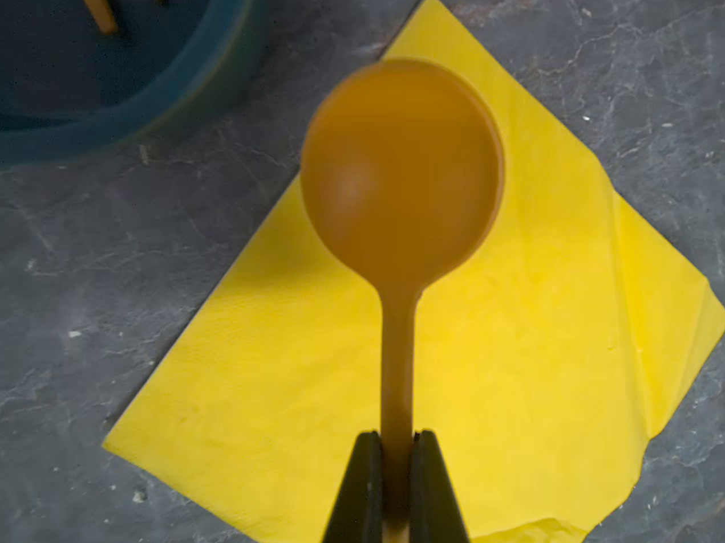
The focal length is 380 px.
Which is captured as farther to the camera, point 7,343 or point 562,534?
point 562,534

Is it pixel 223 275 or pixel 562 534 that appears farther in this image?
pixel 562 534

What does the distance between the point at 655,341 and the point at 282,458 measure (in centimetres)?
17.1

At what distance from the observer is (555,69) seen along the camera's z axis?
0.14m

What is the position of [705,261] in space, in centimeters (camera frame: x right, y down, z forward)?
(15.6, -0.4, 16.0)

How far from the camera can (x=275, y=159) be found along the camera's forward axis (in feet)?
0.48

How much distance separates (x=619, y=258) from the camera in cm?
15.4

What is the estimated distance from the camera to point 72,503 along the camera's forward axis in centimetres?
17.4

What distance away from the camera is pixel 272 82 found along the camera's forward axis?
0.14 metres

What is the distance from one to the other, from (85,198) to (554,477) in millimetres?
222

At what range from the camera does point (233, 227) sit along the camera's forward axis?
0.495 ft

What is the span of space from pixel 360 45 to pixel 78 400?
0.17 m

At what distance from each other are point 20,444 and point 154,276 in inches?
3.25

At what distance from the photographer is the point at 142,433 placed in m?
0.16

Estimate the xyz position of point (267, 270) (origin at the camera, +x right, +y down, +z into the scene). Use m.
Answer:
(-0.036, -0.001, 0.153)

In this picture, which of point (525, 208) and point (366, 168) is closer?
point (366, 168)

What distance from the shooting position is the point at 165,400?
16.3 centimetres
